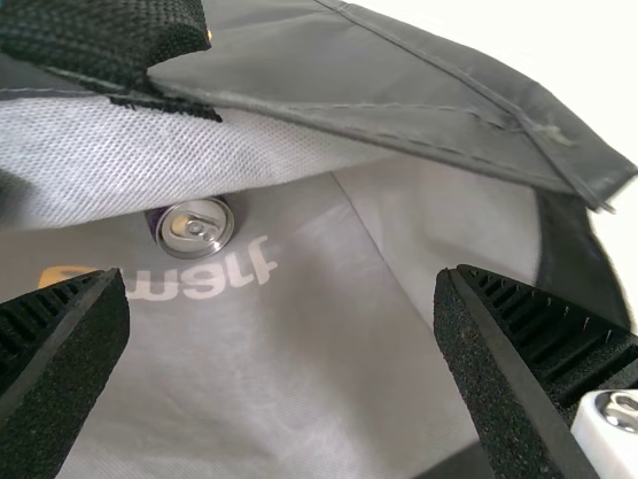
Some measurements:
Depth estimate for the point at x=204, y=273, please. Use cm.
31.9 cm
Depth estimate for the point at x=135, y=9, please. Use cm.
10.3 cm
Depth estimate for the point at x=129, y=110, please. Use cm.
11.4 cm
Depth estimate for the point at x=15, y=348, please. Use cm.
7.9 cm
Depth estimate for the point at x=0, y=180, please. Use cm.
11.4 cm
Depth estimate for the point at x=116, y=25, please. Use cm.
9.8 cm
